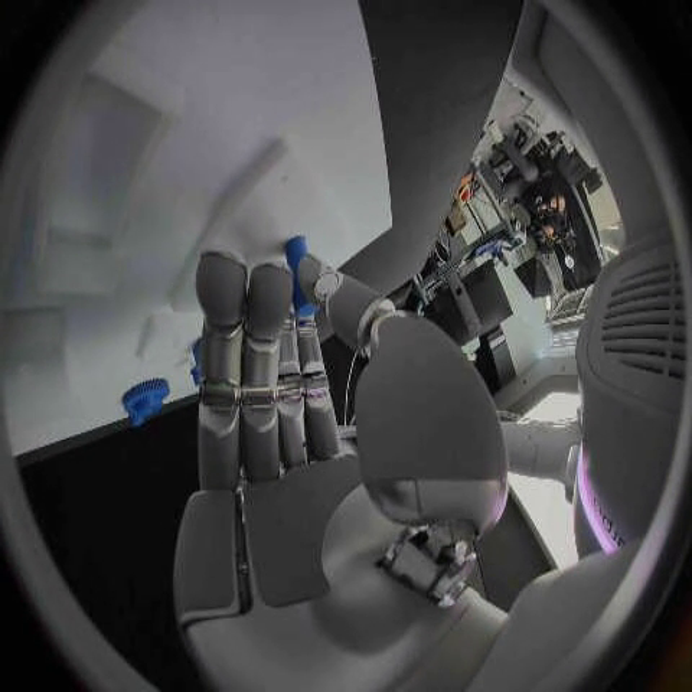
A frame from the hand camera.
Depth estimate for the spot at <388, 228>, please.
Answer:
20.6 centimeters
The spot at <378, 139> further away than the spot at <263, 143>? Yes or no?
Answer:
yes
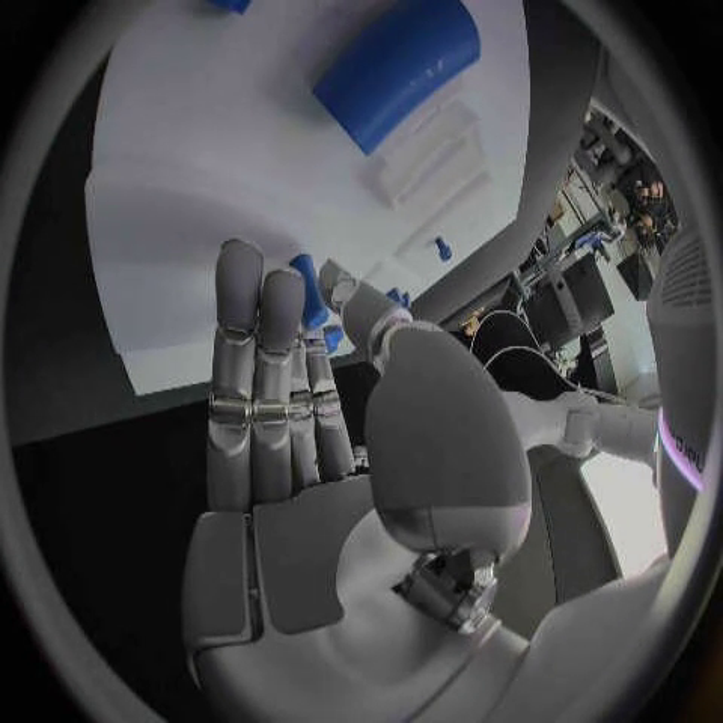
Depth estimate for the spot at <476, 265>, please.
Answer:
34.2 centimeters
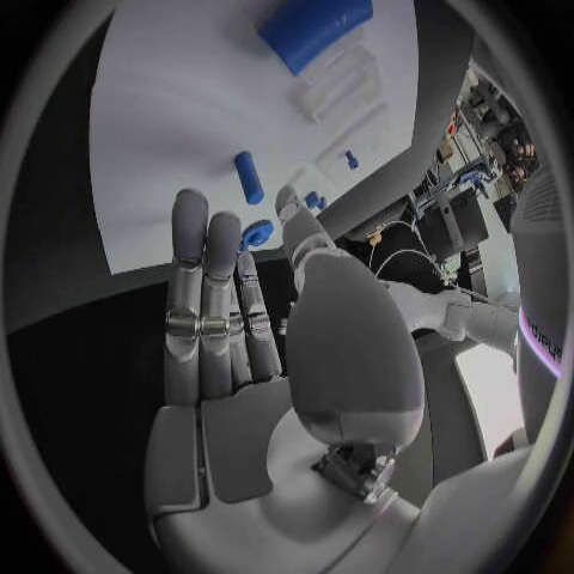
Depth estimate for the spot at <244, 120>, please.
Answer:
9.9 centimeters
